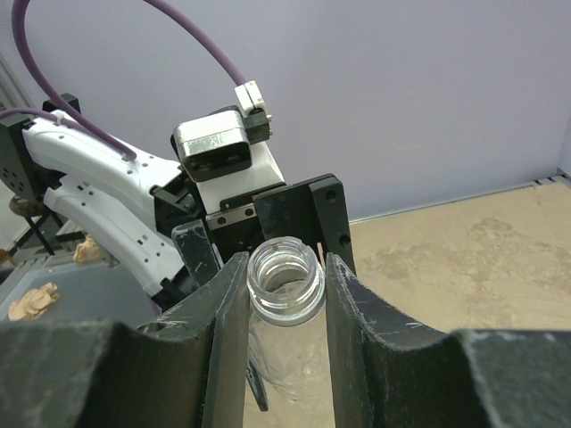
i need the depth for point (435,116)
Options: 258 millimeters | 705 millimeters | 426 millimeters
705 millimeters
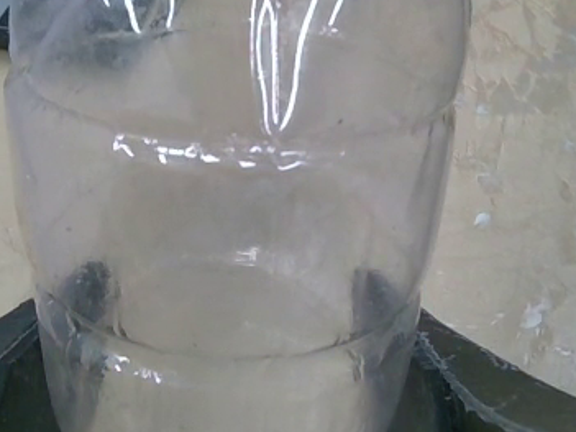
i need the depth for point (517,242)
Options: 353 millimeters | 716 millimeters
353 millimeters
